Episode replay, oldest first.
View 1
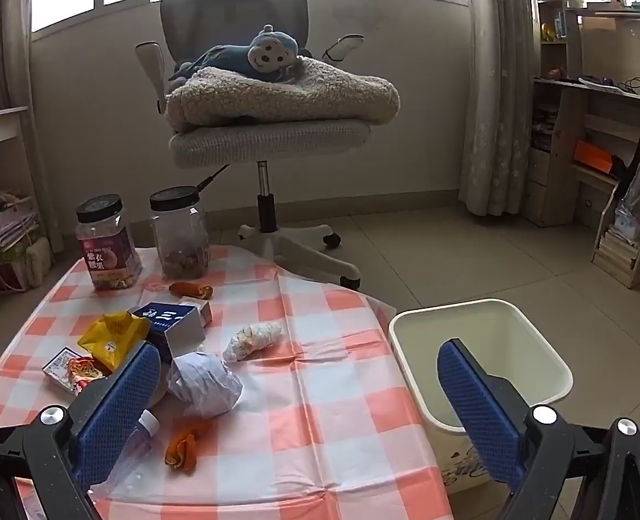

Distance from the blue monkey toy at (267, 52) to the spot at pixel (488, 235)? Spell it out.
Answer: one thousand one hundred sixty millimetres
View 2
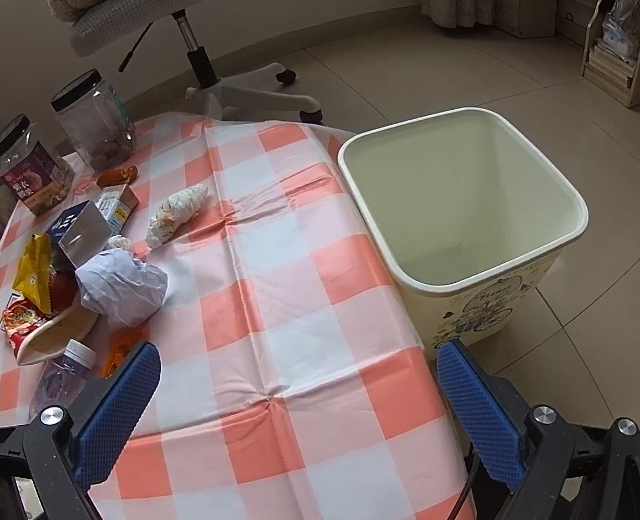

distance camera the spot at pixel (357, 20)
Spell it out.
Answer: one thousand two hundred seven millimetres
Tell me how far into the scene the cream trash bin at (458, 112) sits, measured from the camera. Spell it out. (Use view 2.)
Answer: three hundred eighty-three millimetres
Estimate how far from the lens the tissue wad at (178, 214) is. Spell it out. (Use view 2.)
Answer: three hundred forty-four millimetres
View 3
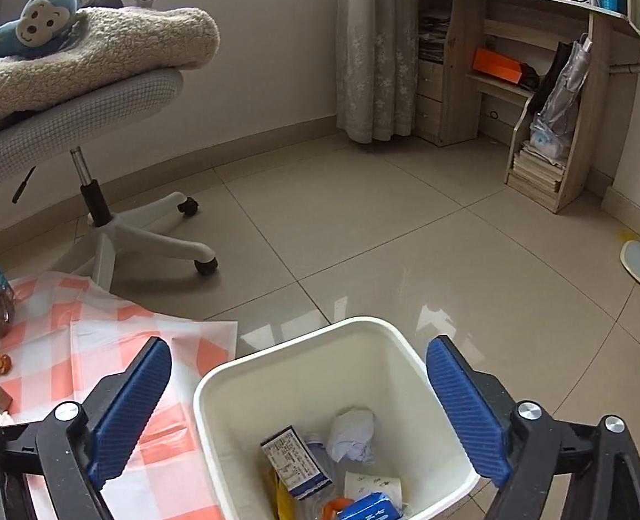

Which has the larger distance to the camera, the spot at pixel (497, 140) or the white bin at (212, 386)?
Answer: the spot at pixel (497, 140)
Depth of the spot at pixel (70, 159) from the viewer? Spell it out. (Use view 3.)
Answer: nine hundred ninety millimetres
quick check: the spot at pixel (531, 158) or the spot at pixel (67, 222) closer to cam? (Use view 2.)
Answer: the spot at pixel (67, 222)
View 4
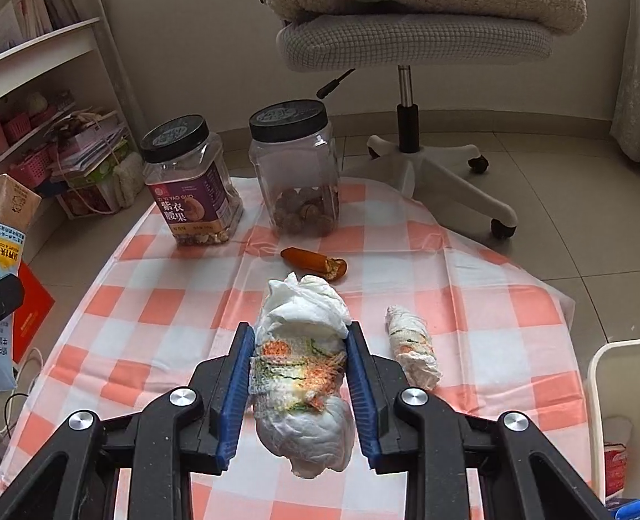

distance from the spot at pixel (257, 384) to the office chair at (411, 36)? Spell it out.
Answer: four hundred forty-eight millimetres
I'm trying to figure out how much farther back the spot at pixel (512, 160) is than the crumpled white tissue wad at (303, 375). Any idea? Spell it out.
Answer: eight hundred ninety-six millimetres
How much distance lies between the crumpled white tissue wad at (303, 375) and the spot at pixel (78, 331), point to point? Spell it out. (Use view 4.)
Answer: four hundred thirty-nine millimetres
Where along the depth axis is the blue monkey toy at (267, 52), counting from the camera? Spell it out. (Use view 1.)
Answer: six hundred sixty-seven millimetres
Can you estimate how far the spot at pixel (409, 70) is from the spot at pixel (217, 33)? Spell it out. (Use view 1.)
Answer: eight hundred eighty-two millimetres
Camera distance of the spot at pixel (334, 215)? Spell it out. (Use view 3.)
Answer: one thousand eight millimetres
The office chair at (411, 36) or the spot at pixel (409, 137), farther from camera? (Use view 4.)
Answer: the spot at pixel (409, 137)
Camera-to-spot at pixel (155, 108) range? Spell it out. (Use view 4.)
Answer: one thousand two hundred fourteen millimetres
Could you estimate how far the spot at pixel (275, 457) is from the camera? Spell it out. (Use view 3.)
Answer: four hundred thirty-one millimetres
